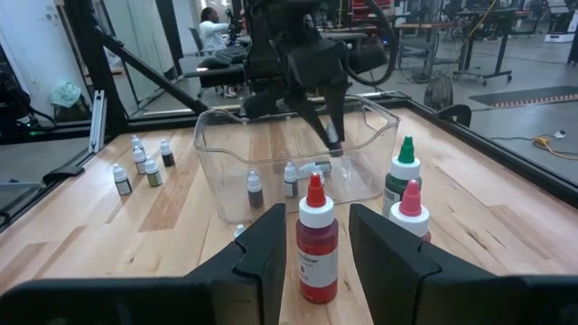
With view-space z negative in front of the camera, would the red-capped bottle @ (318, 226) or the cap @ (254, 183) have a z of greater magnitude? Answer the red-capped bottle @ (318, 226) or the cap @ (254, 183). the cap
If the red-capped bottle @ (318, 226) is ranked as more distant from the camera than the cap @ (254, 183), is that ranking correct or wrong? wrong
